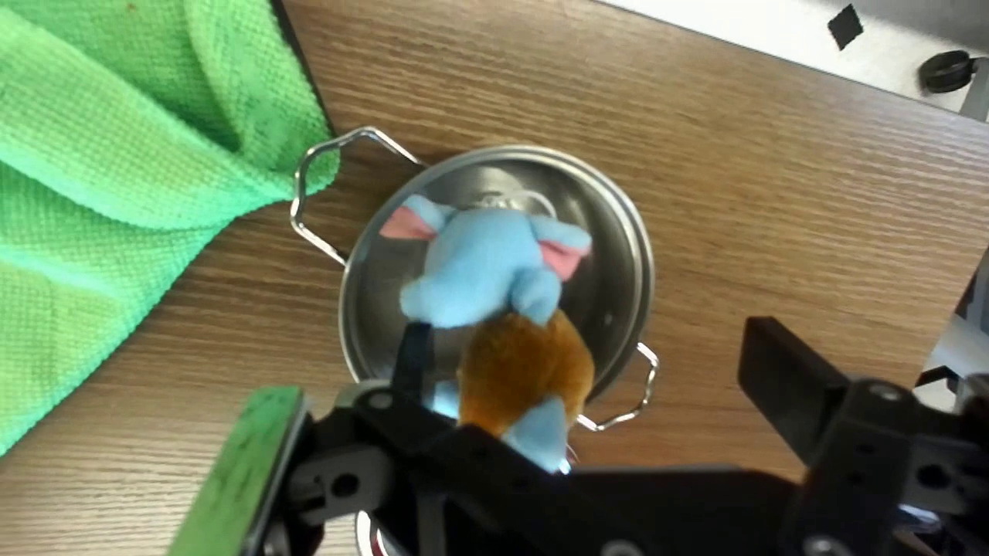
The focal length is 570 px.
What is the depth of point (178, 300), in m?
0.19
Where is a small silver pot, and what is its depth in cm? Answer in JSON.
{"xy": [606, 300], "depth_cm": 20.6}
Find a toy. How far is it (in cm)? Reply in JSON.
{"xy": [506, 253], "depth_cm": 16.1}
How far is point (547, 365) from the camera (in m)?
0.15
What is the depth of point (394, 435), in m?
0.11
